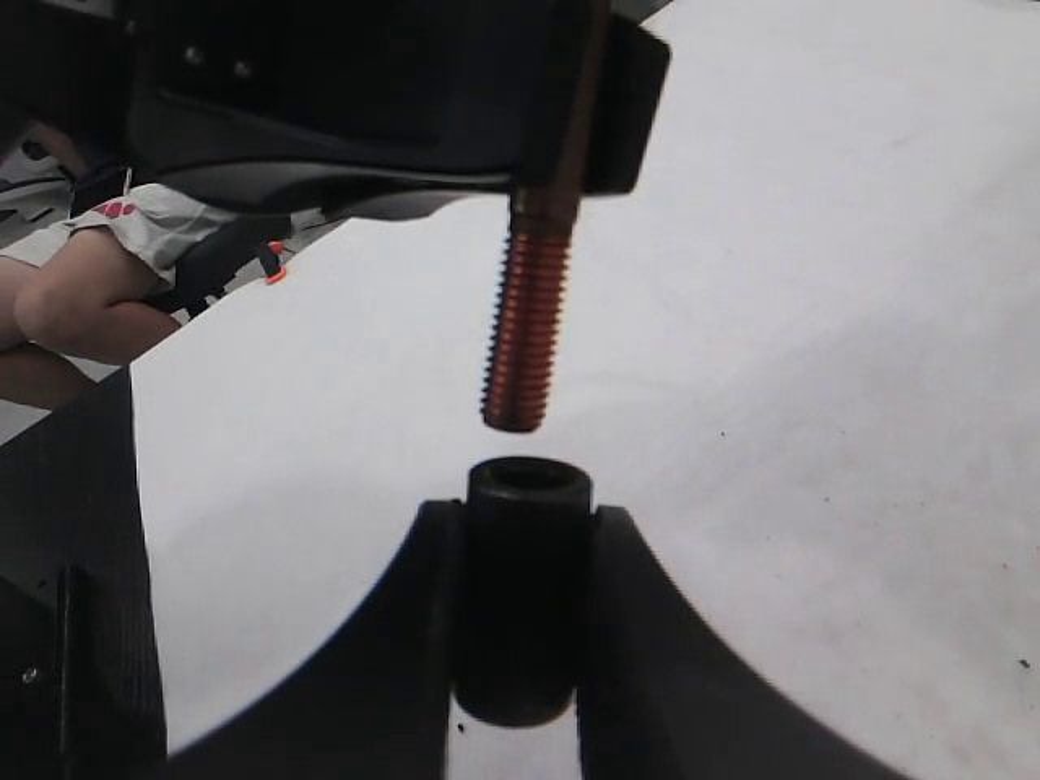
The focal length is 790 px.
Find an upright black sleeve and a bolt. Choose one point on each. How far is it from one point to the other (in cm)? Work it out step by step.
Upright black sleeve: pixel (524, 587), depth ≈ 10.6 cm
Bolt: pixel (528, 333), depth ≈ 10.8 cm
Offset in the image plane ≈ 3.4 cm
Depth offset = 10.8 - 10.6 = 0.2 cm
Total distance = √(offset in the image plane² + depth offset²) = √(3.4² + 0.2²) = 3.4 cm
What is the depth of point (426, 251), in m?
0.553
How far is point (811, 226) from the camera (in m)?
0.401
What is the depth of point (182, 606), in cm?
40.0
